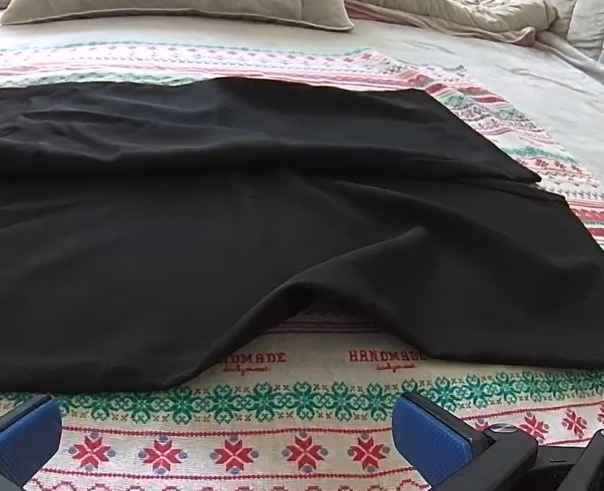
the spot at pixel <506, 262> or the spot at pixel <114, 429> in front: The spot at pixel <114, 429>.
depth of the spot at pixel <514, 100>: 65.5 cm.
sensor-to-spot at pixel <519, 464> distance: 7.7 cm.
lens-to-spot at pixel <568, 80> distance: 86.7 cm.
